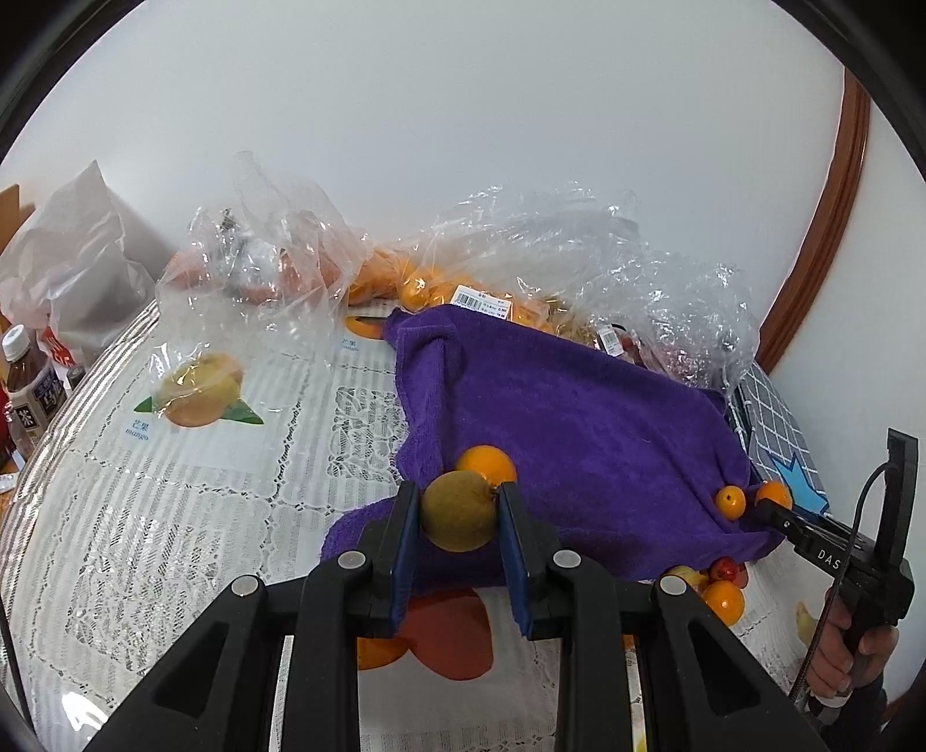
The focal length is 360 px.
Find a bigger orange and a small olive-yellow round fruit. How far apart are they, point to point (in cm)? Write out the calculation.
Bigger orange: at (487, 460), depth ~ 17.7 cm
Small olive-yellow round fruit: at (458, 505), depth ~ 11.1 cm
Offset in the image plane ~ 1.5 cm
Depth offset = 17.7 - 11.1 = 6.6 cm
Total distance = sqrt(offset in the image plane**2 + depth offset**2) = sqrt(1.5**2 + 6.6**2) = 6.8 cm
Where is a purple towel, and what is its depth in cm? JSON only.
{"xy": [622, 455], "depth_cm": 26.5}
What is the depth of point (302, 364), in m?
0.235
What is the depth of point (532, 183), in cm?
36.4
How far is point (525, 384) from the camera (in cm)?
29.9
